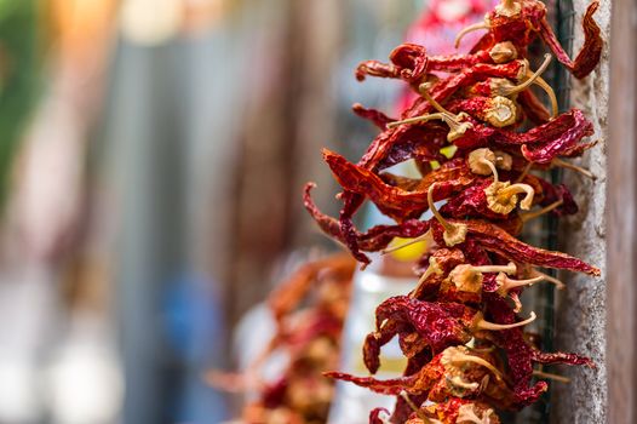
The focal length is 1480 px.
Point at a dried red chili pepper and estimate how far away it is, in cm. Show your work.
Location: (516, 247)
Opposite edges: (431, 222), (598, 273)
Size in the image = √((598 - 431)² + (273 - 222)²) = 175 px
Physical size ≈ 9.0 cm
Depth = focal length · physical size / size in the image = 1480 · 9.0 / 175 = 76.1 cm
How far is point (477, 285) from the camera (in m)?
0.75
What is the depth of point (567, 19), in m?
0.84
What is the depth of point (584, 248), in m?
0.80
